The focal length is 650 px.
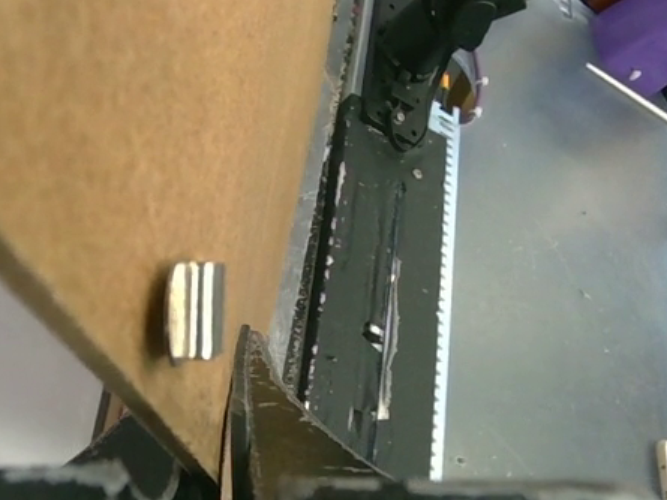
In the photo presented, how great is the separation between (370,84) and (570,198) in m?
0.274

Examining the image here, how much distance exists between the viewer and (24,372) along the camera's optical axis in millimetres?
352

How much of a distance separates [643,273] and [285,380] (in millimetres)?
489

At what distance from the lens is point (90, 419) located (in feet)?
1.195

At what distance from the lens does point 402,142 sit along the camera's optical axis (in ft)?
1.974

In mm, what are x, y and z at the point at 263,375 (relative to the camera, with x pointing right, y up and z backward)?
(-12, -21, -107)

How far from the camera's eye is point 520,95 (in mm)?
755

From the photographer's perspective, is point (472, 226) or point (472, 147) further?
point (472, 147)

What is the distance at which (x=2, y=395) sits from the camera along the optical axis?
1.117ft

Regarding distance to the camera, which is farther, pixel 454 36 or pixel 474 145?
pixel 474 145

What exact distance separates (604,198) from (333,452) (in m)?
0.765

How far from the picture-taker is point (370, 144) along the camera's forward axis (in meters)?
0.585

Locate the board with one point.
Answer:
(42, 87)

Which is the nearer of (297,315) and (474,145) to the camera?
(297,315)

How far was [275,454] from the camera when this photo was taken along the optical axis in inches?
2.95

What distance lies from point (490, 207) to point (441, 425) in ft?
0.759

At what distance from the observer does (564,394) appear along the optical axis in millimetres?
622

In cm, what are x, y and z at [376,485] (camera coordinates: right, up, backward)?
(0.2, -1.2, -3.4)
